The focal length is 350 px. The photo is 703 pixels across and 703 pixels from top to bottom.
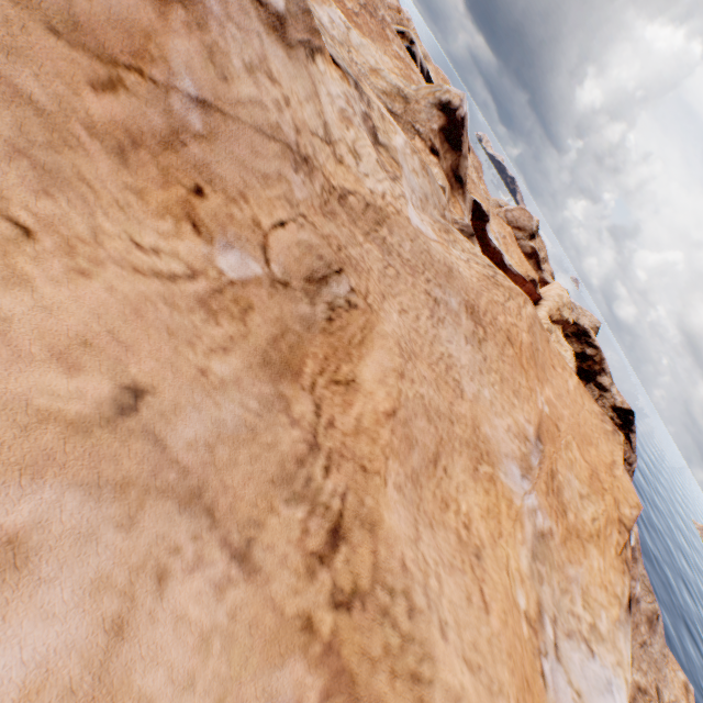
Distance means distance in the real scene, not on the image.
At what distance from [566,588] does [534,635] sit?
6.32ft

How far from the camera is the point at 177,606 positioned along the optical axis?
8.16ft

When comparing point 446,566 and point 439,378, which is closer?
point 446,566

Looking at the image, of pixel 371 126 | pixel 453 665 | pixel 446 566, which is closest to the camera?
pixel 453 665

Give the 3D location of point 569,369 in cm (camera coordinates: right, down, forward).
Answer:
(691, 57, 1113)

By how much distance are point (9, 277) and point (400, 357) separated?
486 cm

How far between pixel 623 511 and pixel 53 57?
12.9 metres

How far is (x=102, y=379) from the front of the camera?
250 cm

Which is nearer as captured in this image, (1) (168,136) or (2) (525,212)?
(1) (168,136)

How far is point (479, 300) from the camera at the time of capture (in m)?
8.88

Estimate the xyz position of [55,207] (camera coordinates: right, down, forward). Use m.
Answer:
(-2.24, -1.09, 2.66)

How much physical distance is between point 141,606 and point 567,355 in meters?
45.4

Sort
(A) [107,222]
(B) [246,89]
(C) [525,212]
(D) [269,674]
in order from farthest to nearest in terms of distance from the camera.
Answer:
(C) [525,212] > (B) [246,89] > (A) [107,222] > (D) [269,674]

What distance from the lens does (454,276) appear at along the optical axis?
855 centimetres

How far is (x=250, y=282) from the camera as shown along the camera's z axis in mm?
4520

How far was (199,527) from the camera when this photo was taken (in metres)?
2.87

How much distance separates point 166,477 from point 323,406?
7.09ft

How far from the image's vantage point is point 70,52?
314 centimetres

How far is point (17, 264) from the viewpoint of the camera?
2.26m

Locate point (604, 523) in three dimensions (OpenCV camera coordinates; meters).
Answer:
(5.93, 4.03, 8.23)

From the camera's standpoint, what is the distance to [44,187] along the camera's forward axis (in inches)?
104

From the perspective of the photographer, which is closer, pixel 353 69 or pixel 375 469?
pixel 375 469

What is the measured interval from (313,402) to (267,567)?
1.87m
